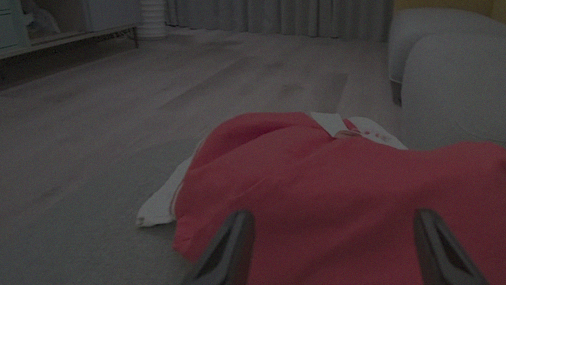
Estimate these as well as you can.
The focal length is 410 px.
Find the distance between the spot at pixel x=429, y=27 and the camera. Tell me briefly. Approximately 174.8 centimeters.
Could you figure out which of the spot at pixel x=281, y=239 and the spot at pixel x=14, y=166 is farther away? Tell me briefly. The spot at pixel x=14, y=166.
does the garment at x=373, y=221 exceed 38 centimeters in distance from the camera No.
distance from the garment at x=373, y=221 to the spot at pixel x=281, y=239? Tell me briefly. Estimated: 4.5 centimeters.
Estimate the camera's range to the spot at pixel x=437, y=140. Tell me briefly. Somewhere near 66.7 centimeters.
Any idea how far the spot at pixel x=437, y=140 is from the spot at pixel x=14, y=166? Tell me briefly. 121.7 centimeters
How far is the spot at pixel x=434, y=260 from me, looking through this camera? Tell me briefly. Estimated at 8.2 centimeters.
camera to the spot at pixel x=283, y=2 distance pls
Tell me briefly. 361.8 centimeters from the camera.
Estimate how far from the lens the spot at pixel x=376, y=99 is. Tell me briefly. Depth: 185.7 centimeters.
